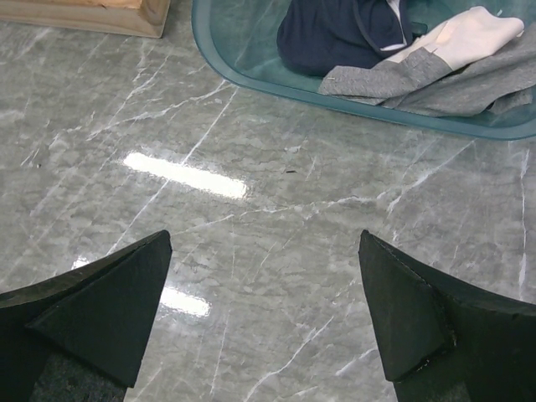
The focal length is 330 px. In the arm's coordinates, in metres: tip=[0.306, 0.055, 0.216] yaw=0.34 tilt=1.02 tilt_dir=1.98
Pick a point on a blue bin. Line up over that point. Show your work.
Blue bin: at (235, 31)
Spot straight below the gripper: (291, 244)
Error right in the picture ≈ -0.066 m
Error up in the picture ≈ 0.252 m
Picture right, in the arm's axes = (cos(yaw), sin(yaw)) = (cos(0.34), sin(0.34)) = (0.943, 0.333)
Picture up, in the arm's axes = (-sin(yaw), cos(yaw)) = (-0.333, 0.943)
Move = error right · picture right + error up · picture up = -0.066 · (0.943, 0.333) + 0.252 · (-0.333, 0.943) = (-0.146, 0.216) m
New position = tip + move = (0.306, 0.055) + (-0.146, 0.216) = (0.160, 0.271) m
Distance to move = √((-0.146)² + 0.216²) = 0.261 m
Lined up before the move (within 0.02 m)? 0.261 ≥ 0.02, so no
